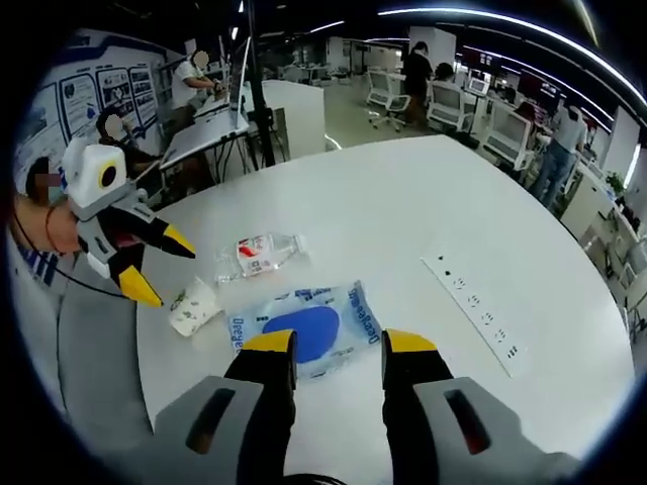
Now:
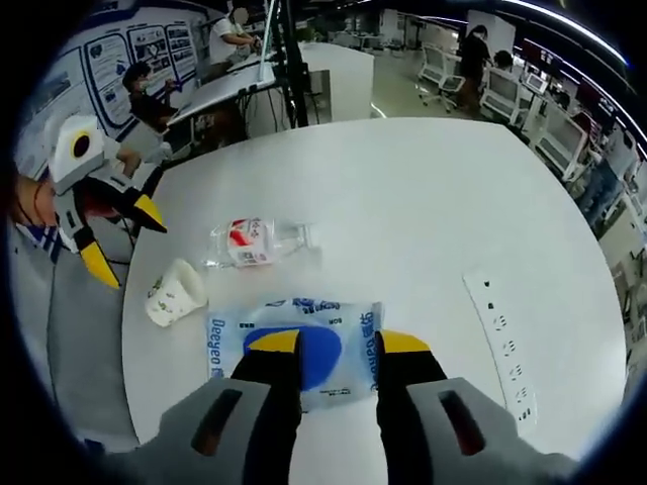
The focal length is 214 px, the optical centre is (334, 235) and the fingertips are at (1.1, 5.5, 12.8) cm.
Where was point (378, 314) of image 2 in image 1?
[360, 288]
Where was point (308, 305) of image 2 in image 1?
[307, 294]
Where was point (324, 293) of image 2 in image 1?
[317, 283]
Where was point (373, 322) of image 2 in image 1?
[358, 295]
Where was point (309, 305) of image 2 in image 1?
[308, 294]
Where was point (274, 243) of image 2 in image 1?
[274, 252]
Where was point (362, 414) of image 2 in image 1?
[363, 371]
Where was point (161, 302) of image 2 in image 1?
[186, 311]
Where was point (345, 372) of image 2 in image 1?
[345, 335]
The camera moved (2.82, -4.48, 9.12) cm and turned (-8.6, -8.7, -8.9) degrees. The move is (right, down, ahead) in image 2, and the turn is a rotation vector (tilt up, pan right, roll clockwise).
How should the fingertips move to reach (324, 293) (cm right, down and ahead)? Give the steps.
Match in image 1: (317, 283)
Lens distortion: small
With the camera's turn undone = (317, 283) rotated by (8.6, 8.7, 8.9) degrees = (345, 249)
Disparity in y = 249 - 293 = -44 px
Pixels from centre = 249 - 235 = 14 px
Depth = (focal length × move down - pixels from centre × move ahead) / disparity = (214 × (-4.48) - 14 × 9.12) / (-44) = (-958.72 - 127.68) / (-44) = -1086.4 / (-44) = 24.7 cm
Right of the camera ≈ -1.3 cm
Down from the camera ≈ 6.9 cm
From the fingertips = (right, down, depth) - fingertips = (-1.3, 6.9, 24.7) - (1.1, 5.5, 12.8) = (-2.4, 1.4, 11.9) cm
Between the fingers? no
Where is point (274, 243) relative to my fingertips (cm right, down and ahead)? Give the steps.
Match in image 1: (274, 252)
Lens distortion: small
With the camera's turn undone = (274, 252) rotated by (8.6, 8.7, 8.9) degrees = (308, 213)
Disparity in x = 308 - 274 = 34 px
Pixels from centre = 308 - 334 = -26 px
Depth = (focal length × move right - pixels from centre × move ahead) / disparity = (214 × 2.82 - (-26) × 9.12) / 34 = (603.48 - (-237.12)) / 34 = 840.6 / 34 = 24.7 cm
Right of the camera ≈ -7.2 cm
Down from the camera ≈ 0.9 cm
From the fingertips = (right, down, depth) - fingertips = (-7.2, 0.9, 24.7) - (1.1, 5.5, 12.8) = (-8.3, -4.6, 11.9) cm
Between the fingers? no
